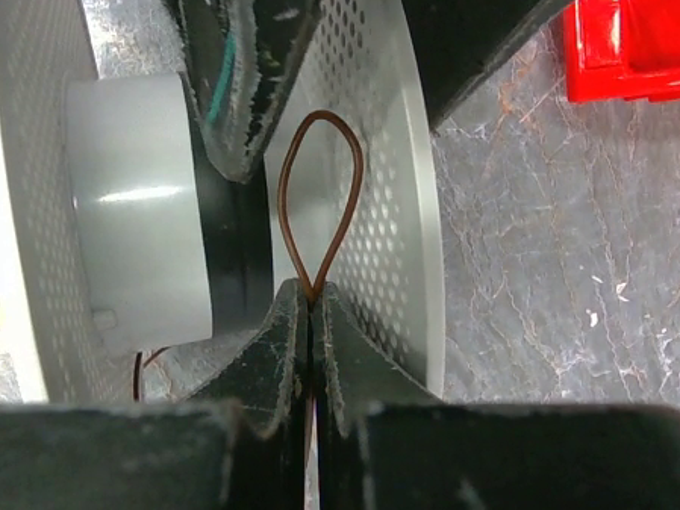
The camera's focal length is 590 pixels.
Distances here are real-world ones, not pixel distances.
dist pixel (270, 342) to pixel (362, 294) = 32 mm.
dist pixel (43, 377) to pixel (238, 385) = 30 mm.
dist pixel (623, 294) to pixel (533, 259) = 65 mm.
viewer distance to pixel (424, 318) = 103 mm.
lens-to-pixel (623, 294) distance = 353 mm.
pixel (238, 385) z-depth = 86 mm.
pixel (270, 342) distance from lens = 104 mm.
